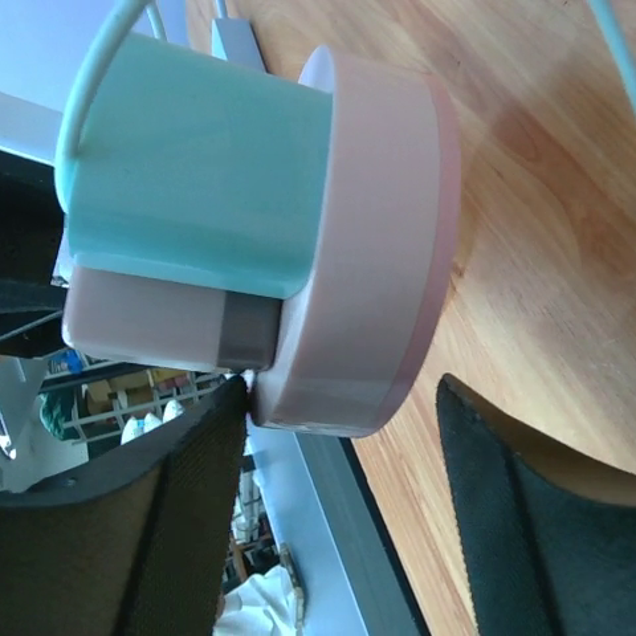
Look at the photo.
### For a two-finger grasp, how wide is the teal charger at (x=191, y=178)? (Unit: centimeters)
4.5 cm

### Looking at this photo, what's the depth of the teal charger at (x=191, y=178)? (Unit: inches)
3.5 in

